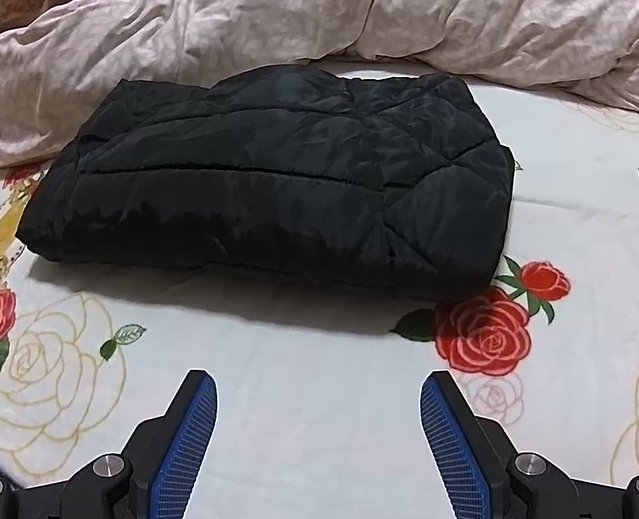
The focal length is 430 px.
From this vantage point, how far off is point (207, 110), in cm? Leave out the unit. 40.2
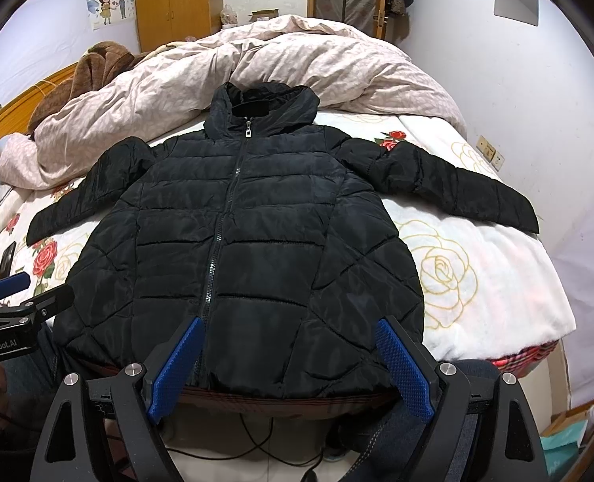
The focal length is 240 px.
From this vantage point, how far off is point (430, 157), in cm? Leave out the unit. 40.8
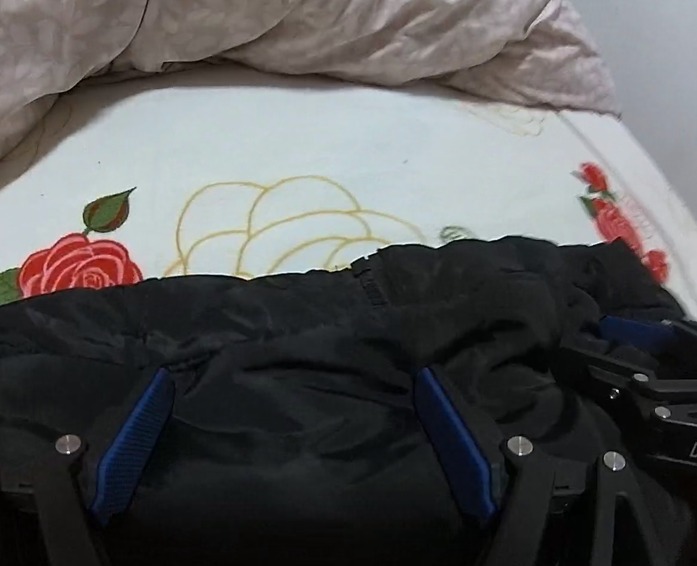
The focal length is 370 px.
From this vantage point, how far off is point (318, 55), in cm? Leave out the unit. 31.8
